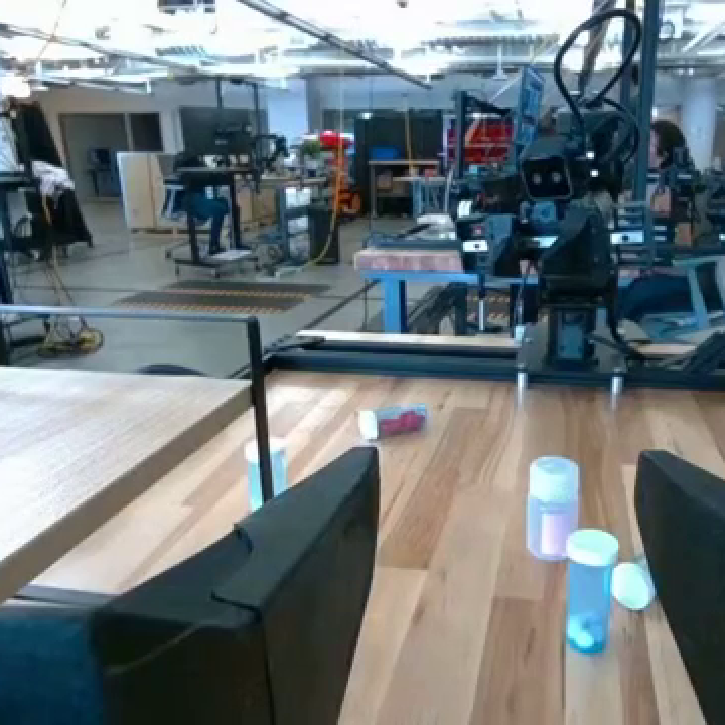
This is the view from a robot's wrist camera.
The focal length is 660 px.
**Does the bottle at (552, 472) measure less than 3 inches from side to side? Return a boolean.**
True

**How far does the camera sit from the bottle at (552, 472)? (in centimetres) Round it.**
Around 42 centimetres

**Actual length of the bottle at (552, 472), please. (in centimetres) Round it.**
Around 7 centimetres

